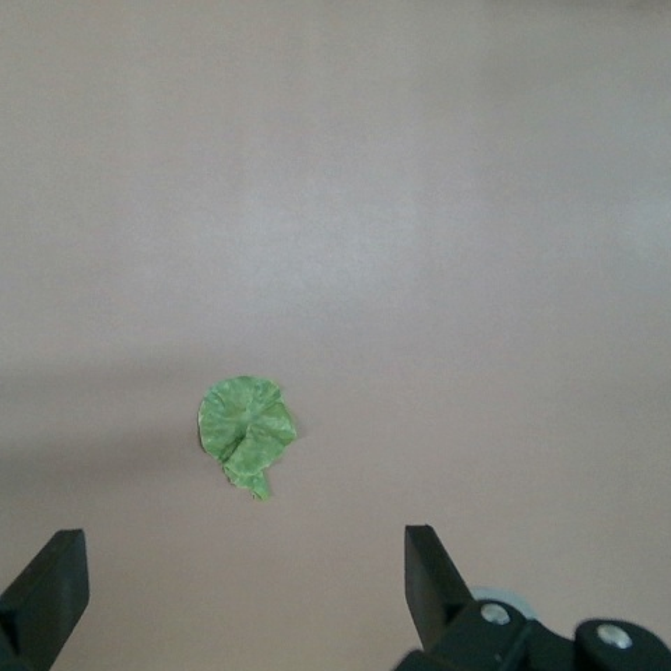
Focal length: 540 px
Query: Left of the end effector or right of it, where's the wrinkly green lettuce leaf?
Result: left
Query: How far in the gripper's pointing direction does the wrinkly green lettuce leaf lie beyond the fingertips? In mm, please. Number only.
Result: 437
